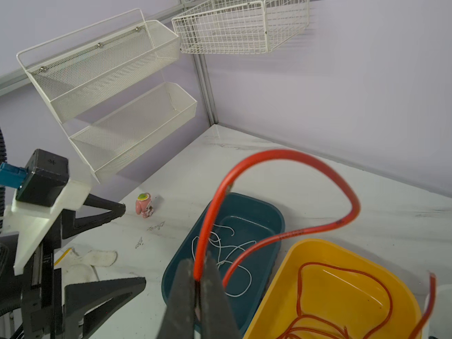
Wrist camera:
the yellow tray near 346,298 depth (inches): 14
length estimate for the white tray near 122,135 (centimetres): 33
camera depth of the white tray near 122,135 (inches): 27
